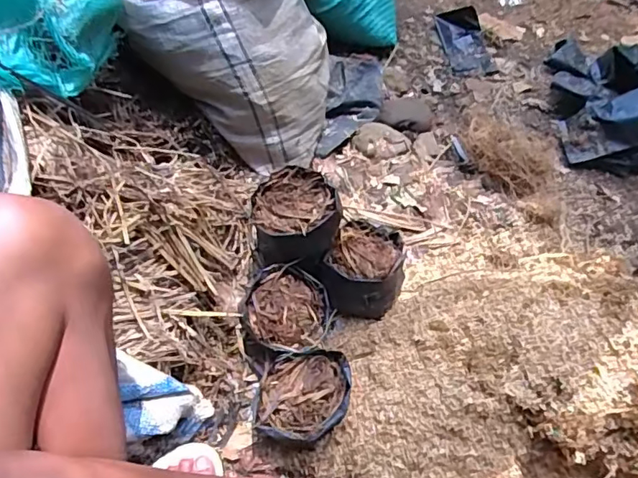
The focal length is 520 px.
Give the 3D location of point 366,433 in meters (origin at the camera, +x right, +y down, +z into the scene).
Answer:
(0.057, 0.238, 0.628)

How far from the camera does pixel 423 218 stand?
86.5 cm

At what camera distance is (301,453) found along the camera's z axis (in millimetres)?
651

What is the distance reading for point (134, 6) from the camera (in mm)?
750

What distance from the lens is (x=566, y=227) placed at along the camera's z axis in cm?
86.6

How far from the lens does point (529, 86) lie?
109.5cm

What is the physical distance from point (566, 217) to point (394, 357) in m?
0.422

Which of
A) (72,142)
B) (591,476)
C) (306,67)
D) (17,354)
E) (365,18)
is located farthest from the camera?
(365,18)

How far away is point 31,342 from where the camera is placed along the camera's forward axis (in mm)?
372

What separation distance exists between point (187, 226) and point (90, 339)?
0.881 feet

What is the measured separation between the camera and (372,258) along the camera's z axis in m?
0.710

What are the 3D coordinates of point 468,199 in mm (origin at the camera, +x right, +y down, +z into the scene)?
(253, -65, 890)

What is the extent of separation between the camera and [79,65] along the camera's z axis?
27.89 inches

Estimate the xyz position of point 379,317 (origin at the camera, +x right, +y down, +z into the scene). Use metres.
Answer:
(0.085, 0.112, 0.733)

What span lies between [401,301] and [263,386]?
0.775ft

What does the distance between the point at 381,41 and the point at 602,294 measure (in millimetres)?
673

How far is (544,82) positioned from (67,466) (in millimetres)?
1102

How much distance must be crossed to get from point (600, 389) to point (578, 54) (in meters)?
0.864

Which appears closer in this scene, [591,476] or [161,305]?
[591,476]

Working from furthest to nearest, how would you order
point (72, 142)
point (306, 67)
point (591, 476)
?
point (306, 67)
point (72, 142)
point (591, 476)

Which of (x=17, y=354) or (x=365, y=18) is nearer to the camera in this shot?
(x=17, y=354)

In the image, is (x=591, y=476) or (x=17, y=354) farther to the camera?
(x=591, y=476)

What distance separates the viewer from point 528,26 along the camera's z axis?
4.080 ft
